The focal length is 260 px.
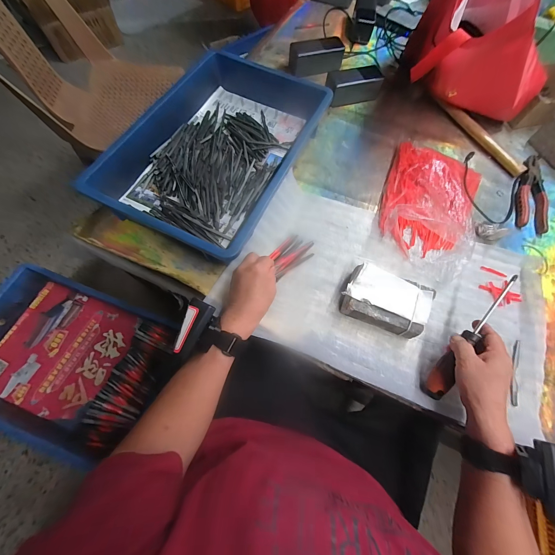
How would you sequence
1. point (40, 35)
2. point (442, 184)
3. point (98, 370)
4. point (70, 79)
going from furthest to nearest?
point (70, 79) → point (40, 35) → point (98, 370) → point (442, 184)

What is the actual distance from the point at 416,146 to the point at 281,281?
416 millimetres

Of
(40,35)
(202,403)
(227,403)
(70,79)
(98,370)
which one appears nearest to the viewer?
(202,403)

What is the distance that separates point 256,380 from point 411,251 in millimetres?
360

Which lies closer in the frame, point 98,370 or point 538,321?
point 538,321

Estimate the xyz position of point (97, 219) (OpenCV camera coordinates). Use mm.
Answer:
(-335, -107, 476)

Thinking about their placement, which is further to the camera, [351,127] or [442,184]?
[351,127]

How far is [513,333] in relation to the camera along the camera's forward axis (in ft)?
1.39

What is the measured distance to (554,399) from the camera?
39.1 cm

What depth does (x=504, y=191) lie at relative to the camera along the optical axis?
1.776ft

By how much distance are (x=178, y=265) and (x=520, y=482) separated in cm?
50.5

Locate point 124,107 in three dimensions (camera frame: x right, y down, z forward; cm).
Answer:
(-51.7, -57.6, 86.6)

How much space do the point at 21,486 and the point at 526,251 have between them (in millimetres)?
1391

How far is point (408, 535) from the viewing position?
22.4 centimetres

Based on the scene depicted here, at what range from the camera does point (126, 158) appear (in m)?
0.46

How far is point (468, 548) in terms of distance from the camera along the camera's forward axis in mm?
272

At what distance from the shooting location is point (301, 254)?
45.7cm

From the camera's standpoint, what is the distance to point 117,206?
0.39 metres

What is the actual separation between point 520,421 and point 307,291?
0.36 m

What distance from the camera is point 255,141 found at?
21.05 inches

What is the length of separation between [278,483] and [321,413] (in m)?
0.21

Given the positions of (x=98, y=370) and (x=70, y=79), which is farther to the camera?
(x=70, y=79)

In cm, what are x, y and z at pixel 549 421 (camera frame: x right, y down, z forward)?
(40.2, 21.4, 37.8)
